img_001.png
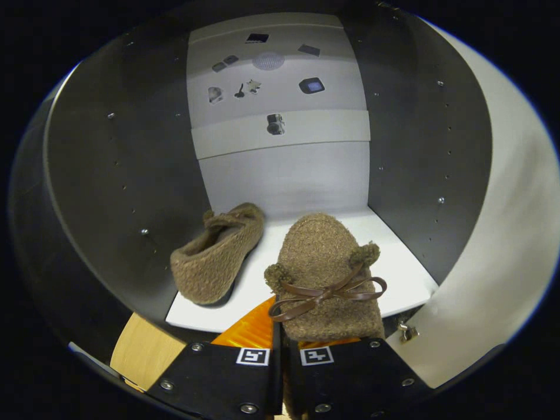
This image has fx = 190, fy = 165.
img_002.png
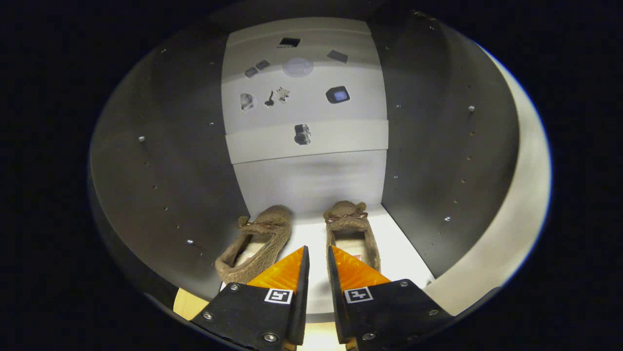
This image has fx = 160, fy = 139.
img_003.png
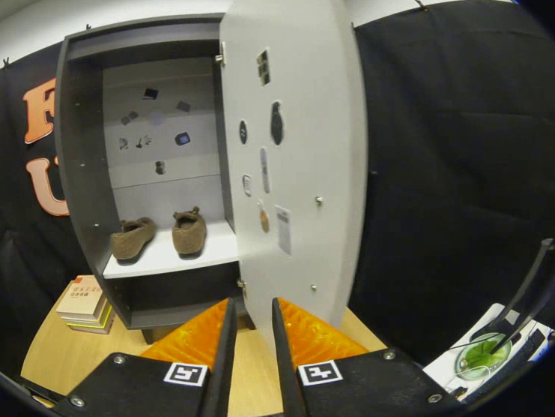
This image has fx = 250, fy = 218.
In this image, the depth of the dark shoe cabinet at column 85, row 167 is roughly 42.8 centimetres.
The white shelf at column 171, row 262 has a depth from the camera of 50.3 centimetres.
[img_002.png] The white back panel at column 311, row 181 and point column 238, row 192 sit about 17.3 centimetres from each other.
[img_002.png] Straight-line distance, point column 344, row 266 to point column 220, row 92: 38.9 centimetres.
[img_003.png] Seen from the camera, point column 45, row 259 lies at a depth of 68.4 centimetres.
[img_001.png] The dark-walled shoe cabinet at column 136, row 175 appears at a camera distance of 18.3 centimetres.
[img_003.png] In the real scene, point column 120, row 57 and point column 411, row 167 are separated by 105.1 centimetres, point to point.
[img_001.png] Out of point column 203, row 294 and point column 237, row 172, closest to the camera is point column 203, row 294.
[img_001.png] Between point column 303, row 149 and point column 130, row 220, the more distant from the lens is point column 303, row 149.
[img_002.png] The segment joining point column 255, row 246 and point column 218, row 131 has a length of 25.5 centimetres.
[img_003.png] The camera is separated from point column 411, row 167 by 86.1 centimetres.
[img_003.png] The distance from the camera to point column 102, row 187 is 54.1 centimetres.
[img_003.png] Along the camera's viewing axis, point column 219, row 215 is 78.0 centimetres out.
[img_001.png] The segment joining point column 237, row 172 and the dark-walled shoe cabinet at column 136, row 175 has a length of 20.9 centimetres.
